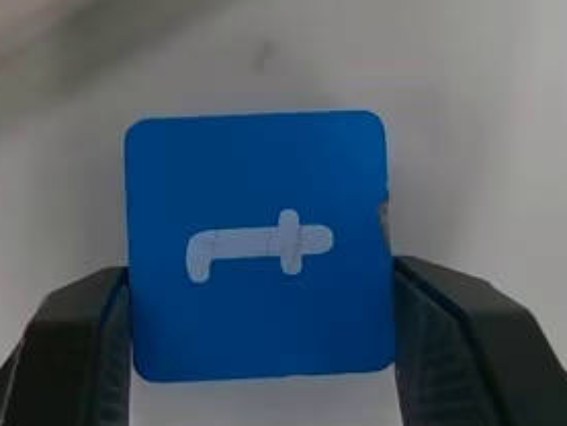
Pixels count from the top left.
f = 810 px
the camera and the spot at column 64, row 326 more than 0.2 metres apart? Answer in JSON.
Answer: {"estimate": false}
